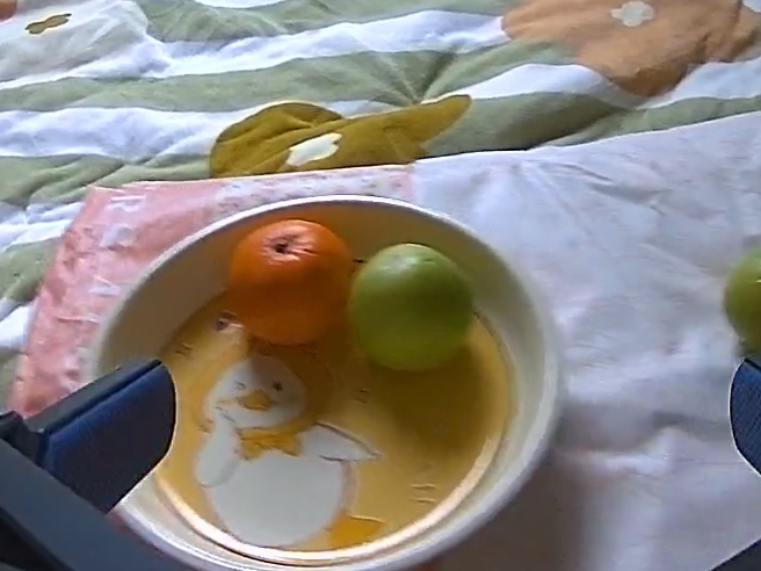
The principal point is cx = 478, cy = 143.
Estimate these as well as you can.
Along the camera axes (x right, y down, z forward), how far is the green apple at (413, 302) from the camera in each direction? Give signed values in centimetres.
(-1.5, 5.4, 34.7)
